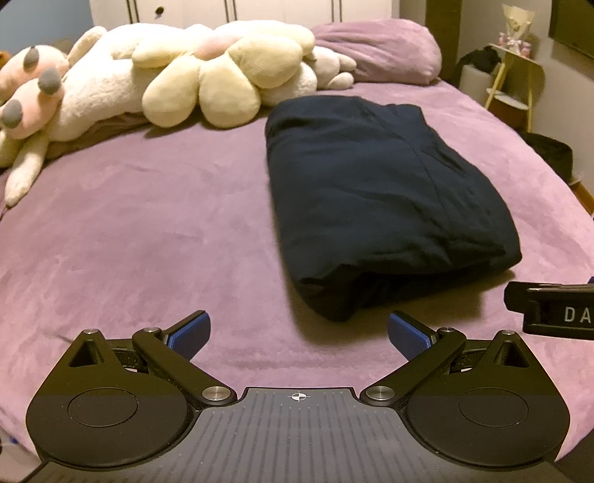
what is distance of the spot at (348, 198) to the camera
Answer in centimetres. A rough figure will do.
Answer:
23 cm
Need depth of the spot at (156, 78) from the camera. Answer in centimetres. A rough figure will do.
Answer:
56 cm
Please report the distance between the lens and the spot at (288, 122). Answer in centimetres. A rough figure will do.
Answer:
36 cm
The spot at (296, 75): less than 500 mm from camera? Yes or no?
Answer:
no
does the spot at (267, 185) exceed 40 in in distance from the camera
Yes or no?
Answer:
no
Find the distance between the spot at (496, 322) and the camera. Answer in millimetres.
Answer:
232 mm
